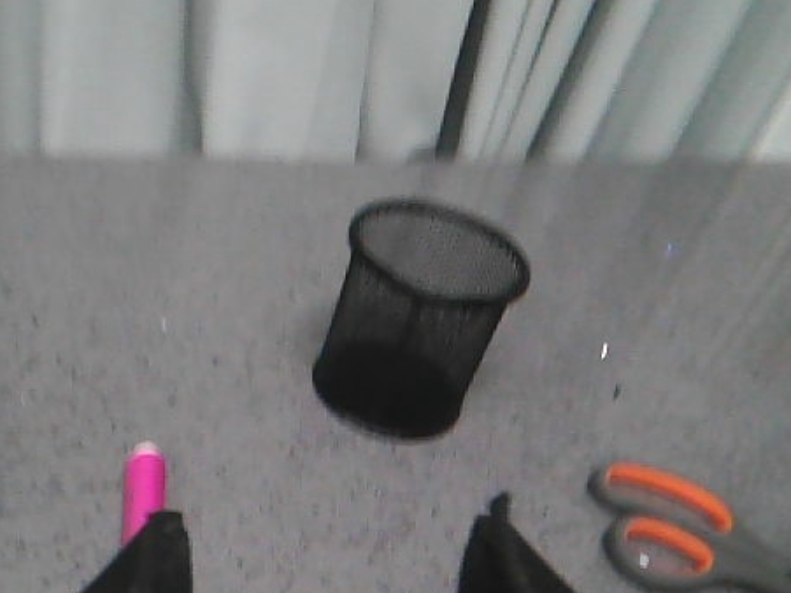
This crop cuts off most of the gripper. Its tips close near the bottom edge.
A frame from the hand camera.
State the lateral offset of the pen at (142, 495) with respect to the gripper tips.
2.9 inches left
